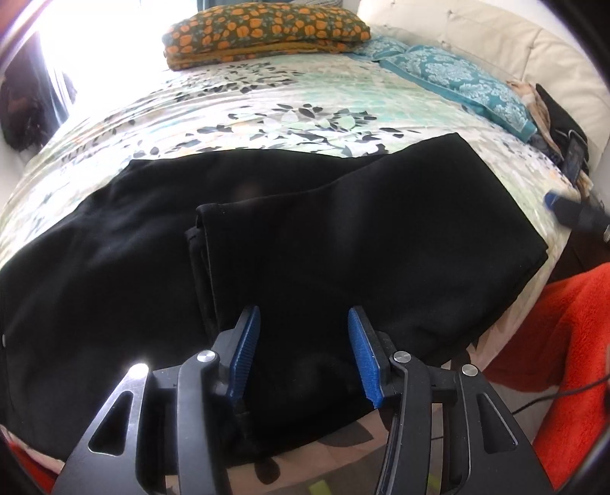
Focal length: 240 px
**Along the viewing direction, how far away is the floral cover near column 297, row 95? I need it in cm.**
39.9 centimeters

**How much distance separates the camera from the hems near column 198, row 236? I need it in cm.**
12.6 centimeters

**Estimate the camera's range to the spot at pixel column 161, row 419. I need it in cm.**
5.1 centimeters

**From the camera's viewpoint, is the spot at pixel column 329, row 306 closer in than the teal pillow near column 457, row 79?**
yes

**Who is nearer to the camera, the spot at pixel column 121, row 194 or the spot at pixel column 131, row 346?**
the spot at pixel column 131, row 346

**How far do you reckon the floral cover near column 297, row 95 is from the hems near column 198, row 236? I need it in cm.**
41.4 centimeters

**What's the z-distance of the spot at pixel column 490, row 173 from the camera? I need it in cm.**
17.5 centimeters

